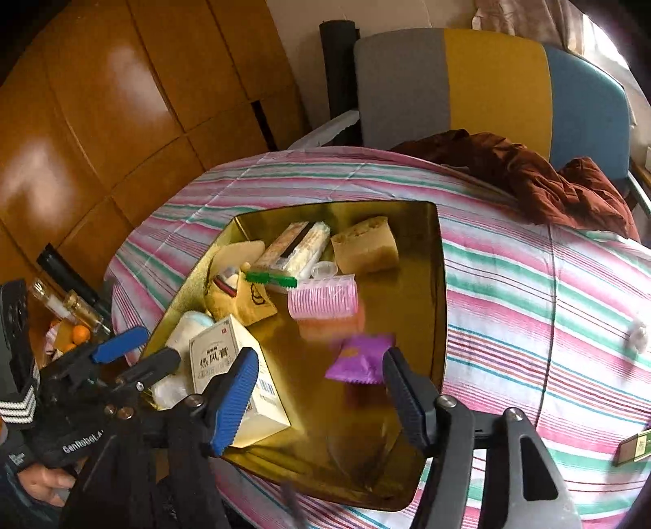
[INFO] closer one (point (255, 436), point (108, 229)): Point (255, 436).
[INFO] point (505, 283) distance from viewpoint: 0.21 metres.
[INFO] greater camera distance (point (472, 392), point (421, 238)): Point (421, 238).
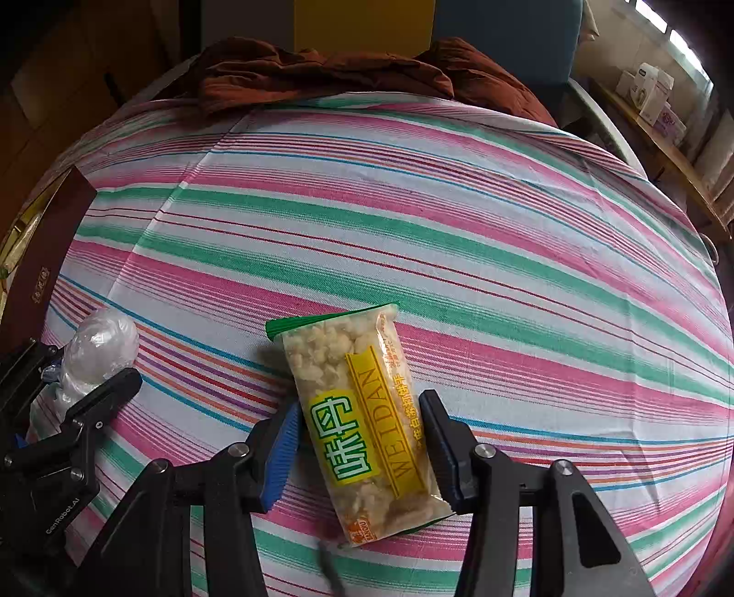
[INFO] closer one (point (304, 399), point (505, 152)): Point (304, 399).
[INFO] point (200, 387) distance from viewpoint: 0.13 metres.
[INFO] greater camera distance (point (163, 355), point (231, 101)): Point (231, 101).
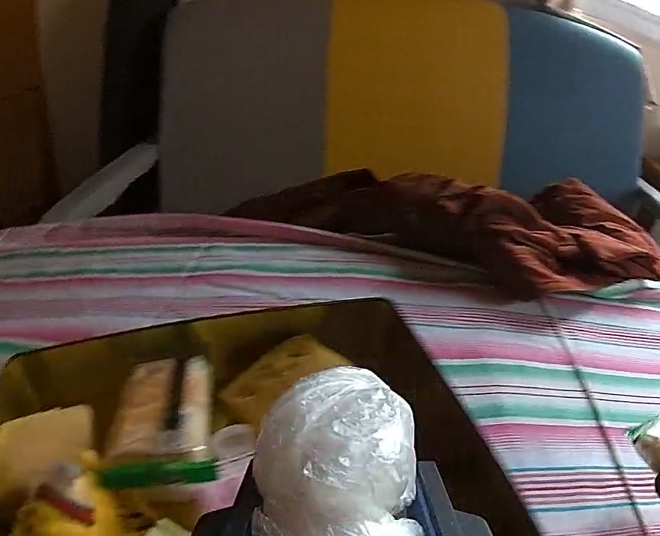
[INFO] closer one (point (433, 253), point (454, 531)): Point (454, 531).
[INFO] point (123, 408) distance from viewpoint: 0.24 metres.
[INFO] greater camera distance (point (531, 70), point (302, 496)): Point (531, 70).
